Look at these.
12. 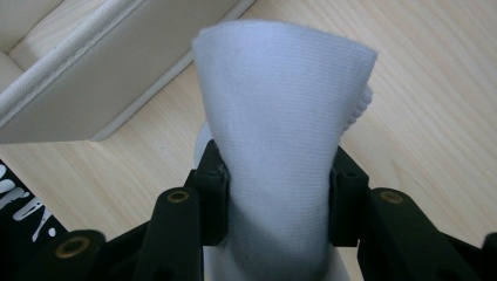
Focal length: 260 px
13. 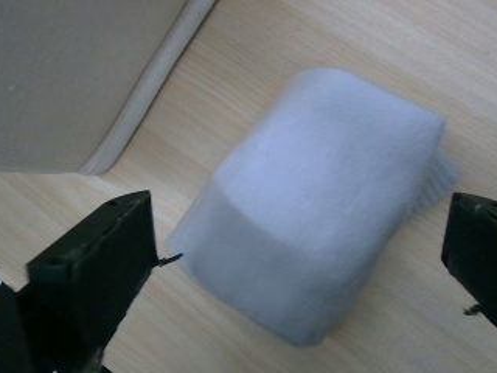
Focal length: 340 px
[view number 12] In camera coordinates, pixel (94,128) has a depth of 20.1 cm.
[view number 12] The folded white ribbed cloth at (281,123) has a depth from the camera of 7.3 cm.
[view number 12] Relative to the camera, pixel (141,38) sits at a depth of 15.1 cm.
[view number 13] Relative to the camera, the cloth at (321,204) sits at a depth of 11.3 cm.
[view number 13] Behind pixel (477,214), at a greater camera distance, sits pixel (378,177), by 3.5 cm.
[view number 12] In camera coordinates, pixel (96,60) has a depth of 13.9 cm.
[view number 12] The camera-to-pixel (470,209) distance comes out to 22.4 cm.
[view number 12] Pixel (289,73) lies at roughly 6.9 cm from the camera.
